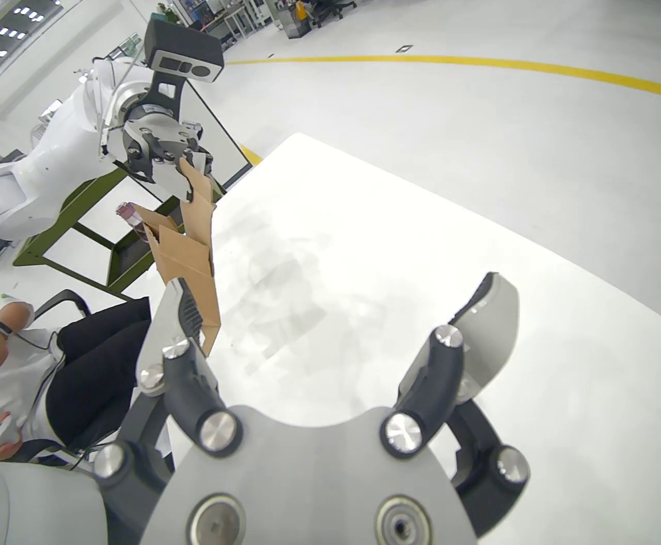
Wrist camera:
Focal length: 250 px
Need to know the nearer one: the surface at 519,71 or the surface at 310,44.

surface at 519,71

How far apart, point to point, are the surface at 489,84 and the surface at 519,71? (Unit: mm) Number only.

205

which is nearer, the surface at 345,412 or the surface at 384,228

surface at 345,412

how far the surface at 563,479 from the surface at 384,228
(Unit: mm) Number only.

361

